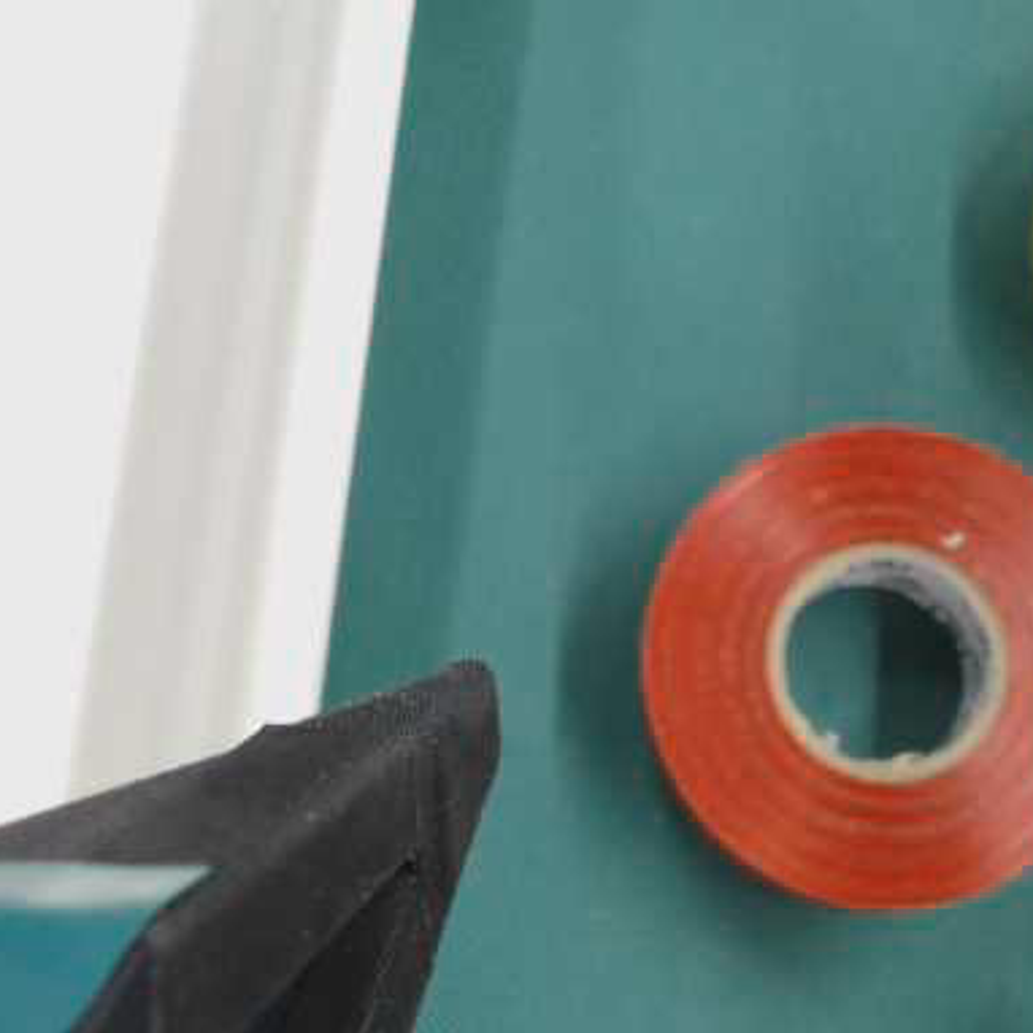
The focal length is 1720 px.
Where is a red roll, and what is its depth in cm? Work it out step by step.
Pixel: (915, 512)
Endpoints: (797, 891), (953, 438)
Size in pixels = sqrt((953 - 797)^2 + (891 - 438)^2) = 479 px
Real size ≈ 7.3 cm
Distance = focal length * real size / size in pixels = 1720 * 7.3 / 479 = 26.2 cm
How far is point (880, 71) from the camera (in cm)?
29.6
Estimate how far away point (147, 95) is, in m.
0.28
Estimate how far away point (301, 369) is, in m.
0.23
